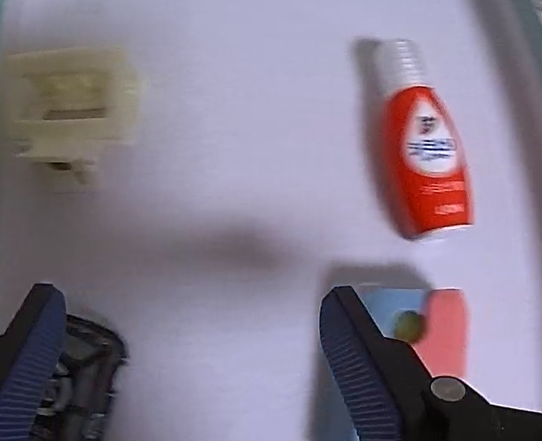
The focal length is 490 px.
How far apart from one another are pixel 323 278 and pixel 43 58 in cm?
12.8

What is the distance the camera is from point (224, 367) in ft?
0.530

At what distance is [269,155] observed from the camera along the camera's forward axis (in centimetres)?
17.9

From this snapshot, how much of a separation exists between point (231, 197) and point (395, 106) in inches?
2.68

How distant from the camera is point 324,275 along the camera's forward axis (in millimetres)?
169

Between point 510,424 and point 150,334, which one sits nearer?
point 510,424

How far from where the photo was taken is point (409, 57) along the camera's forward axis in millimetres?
169

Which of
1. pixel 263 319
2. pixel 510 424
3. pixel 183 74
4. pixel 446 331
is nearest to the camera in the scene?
pixel 510 424

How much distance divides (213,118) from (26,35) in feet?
0.336

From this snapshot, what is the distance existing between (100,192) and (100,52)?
5.3cm

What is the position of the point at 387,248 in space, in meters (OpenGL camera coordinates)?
(0.042, -0.011, -0.171)

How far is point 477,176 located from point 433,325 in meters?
0.066

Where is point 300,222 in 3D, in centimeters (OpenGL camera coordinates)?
(1.1, -0.1, -17.3)

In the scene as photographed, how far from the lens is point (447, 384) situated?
0.082 meters

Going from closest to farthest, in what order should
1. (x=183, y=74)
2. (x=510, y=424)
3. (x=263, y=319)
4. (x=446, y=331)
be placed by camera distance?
(x=510, y=424) → (x=446, y=331) → (x=263, y=319) → (x=183, y=74)

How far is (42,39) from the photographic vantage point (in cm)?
19.1

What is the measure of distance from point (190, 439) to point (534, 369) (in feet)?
0.424

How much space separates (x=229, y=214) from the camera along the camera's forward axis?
0.570ft

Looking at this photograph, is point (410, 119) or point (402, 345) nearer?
point (402, 345)

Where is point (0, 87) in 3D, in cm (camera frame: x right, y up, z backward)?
(-11.3, 5.5, -17.6)

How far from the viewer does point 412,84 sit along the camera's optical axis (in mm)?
165

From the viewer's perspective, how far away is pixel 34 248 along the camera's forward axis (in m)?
0.171

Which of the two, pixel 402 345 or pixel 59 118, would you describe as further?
pixel 59 118
